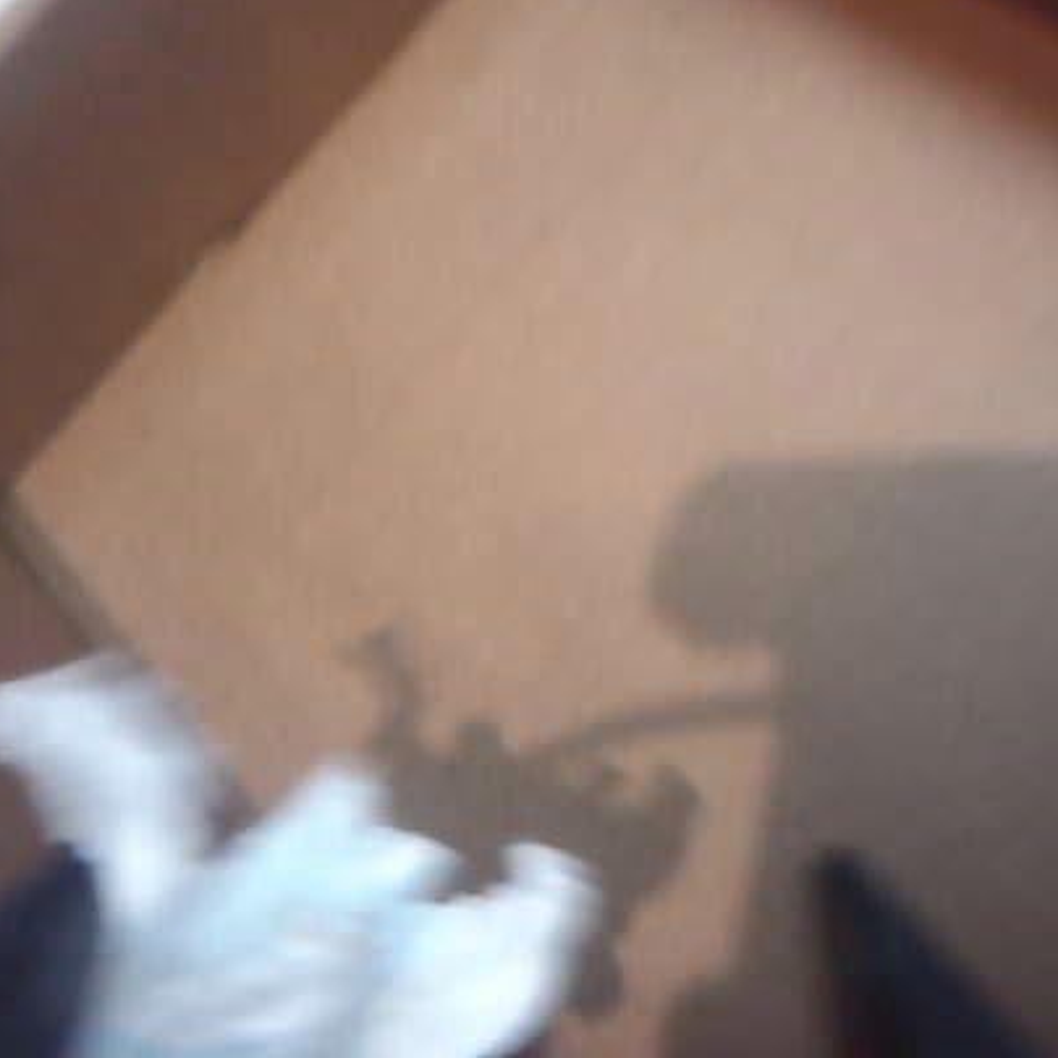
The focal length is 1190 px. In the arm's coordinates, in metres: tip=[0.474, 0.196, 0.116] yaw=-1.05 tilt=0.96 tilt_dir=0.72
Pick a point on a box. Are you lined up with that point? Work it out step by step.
Box: at (697, 326)
Going straight down, the gripper lands at: (669, 901)
Error right in the image ~ 0.007 m
Error up in the image ~ 0.086 m
Image right, in the arm's axes = (cos(yaw), sin(yaw)) = (cos(-1.05), sin(-1.05)) = (0.498, -0.867)
Image up, in the arm's axes = (-sin(yaw), cos(yaw)) = (0.867, 0.498)
Move = error right * image right + error up * image up = 0.007 * (0.498, -0.867) + 0.086 * (0.867, 0.498) = (0.078, 0.037) m
Target = tip + move = (0.474, 0.196) + (0.078, 0.037) = (0.552, 0.233) m
Length of the move = sqrt(0.078**2 + 0.037**2) = 0.086 m
Lined up (within 0.02 m)? 0.086 >= 0.02, so no
